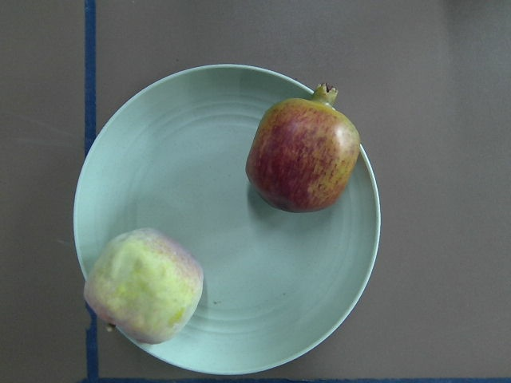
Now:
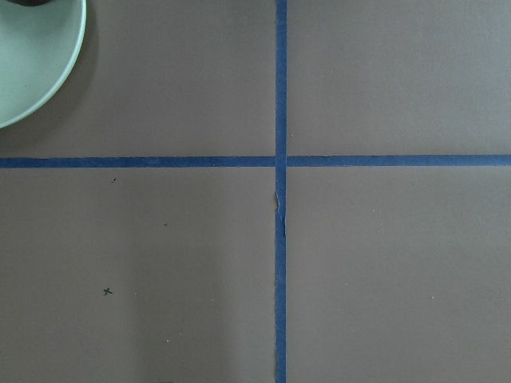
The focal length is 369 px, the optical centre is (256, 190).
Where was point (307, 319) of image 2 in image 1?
out of view
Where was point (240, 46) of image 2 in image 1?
out of view
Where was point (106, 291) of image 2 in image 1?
out of view
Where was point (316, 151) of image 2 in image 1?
out of view
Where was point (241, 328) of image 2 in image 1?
out of view
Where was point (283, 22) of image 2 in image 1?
out of view
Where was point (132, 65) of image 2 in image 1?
[410, 265]
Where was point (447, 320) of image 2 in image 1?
out of view
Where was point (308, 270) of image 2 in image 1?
out of view
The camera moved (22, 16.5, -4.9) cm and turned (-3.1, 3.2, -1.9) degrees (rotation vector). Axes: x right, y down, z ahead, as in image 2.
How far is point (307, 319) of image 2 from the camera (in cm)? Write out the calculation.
In image 1: out of view, so can't triangulate
Depth ≈ 35.2 cm
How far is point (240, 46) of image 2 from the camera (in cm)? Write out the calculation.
In image 1: out of view, so can't triangulate
Depth ≈ 34.8 cm
